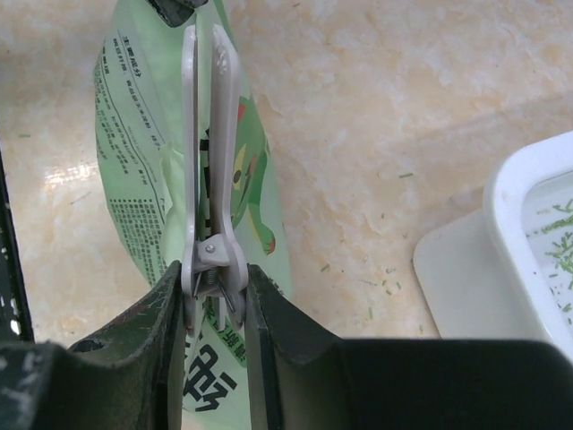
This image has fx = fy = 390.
gripper advance to level with the litter box at (498, 293) = 1.6 inches
fingertips to the white clip at (213, 272) = 0.6 inches
end effector lateral offset to the litter box at (498, 293) = right by 6.9 inches
